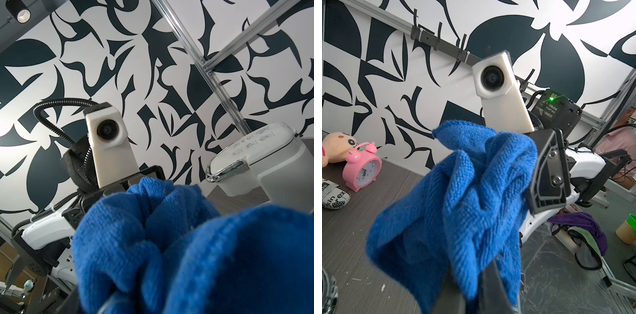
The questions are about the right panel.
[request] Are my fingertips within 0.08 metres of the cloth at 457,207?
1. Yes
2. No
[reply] 1
